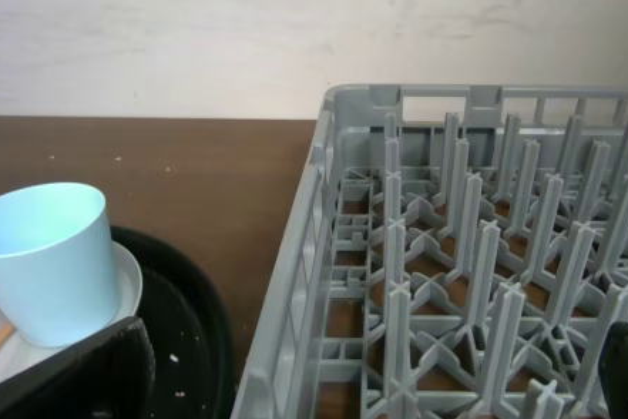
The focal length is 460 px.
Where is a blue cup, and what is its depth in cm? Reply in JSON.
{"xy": [57, 267], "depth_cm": 25.7}
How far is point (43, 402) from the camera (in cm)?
6.5
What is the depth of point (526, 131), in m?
0.465
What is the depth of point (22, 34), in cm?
59.4
